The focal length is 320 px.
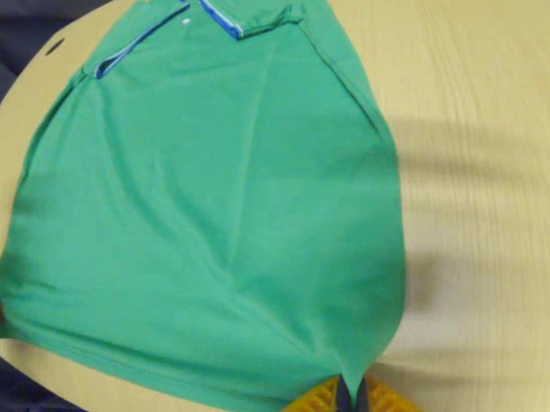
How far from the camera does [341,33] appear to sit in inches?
8.99

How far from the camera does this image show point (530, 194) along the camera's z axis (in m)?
0.149

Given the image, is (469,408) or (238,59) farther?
(238,59)

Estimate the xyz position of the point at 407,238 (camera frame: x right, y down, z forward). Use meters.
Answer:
(0.073, 0.020, 0.163)

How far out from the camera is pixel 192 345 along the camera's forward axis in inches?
6.90

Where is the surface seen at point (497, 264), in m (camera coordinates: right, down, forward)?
(0.123, 0.035, 0.143)

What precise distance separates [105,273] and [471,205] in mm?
253

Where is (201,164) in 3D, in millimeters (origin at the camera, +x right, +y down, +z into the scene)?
(-51, -33, 214)

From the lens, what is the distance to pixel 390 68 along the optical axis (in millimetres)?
206

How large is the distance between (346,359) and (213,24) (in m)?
0.354

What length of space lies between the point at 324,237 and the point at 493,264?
0.099 meters

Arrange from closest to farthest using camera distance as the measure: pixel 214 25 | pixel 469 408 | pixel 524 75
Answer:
pixel 469 408, pixel 524 75, pixel 214 25

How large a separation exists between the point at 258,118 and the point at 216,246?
101mm

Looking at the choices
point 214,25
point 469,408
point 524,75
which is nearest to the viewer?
point 469,408

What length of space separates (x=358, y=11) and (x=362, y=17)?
1.4 centimetres

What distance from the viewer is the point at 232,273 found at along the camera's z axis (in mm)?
180

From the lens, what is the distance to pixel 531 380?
0.111m

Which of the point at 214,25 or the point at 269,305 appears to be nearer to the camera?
the point at 269,305

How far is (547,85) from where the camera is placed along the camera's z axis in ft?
0.551

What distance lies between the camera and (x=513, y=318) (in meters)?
0.130

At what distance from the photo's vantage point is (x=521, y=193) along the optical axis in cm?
15.1

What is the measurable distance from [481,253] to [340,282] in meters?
0.083
